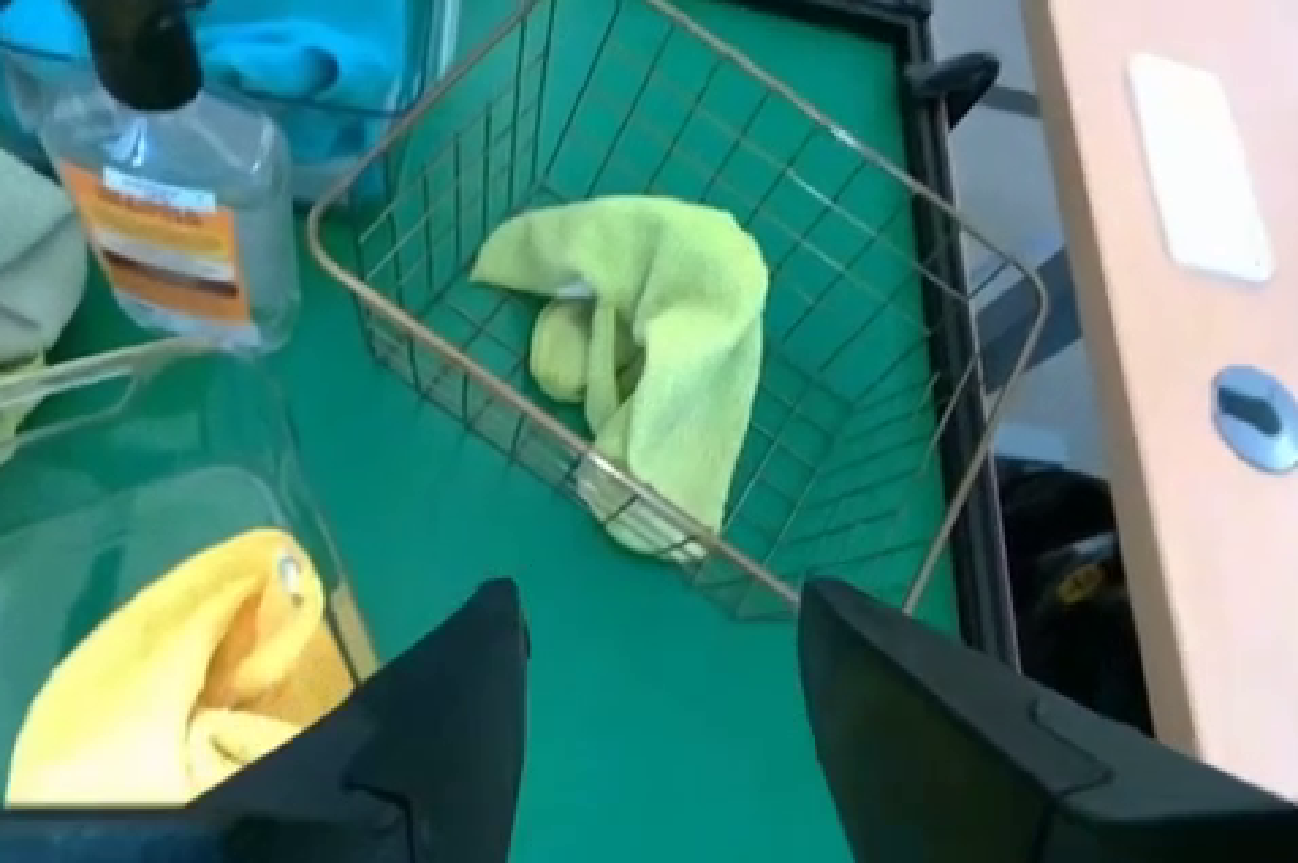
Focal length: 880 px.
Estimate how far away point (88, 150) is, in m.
0.310
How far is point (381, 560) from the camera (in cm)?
42.8
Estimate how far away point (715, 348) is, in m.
0.403
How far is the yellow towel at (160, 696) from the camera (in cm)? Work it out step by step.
Actual span: about 13.6 cm
Edge pixels: (6, 793), (324, 595)
Apparent span = sqrt((324 - 6)^2 + (793 - 595)^2) = 375 px
Distance = focal length * actual span / apparent span = 880 * 13.6 / 375 = 31.9 cm
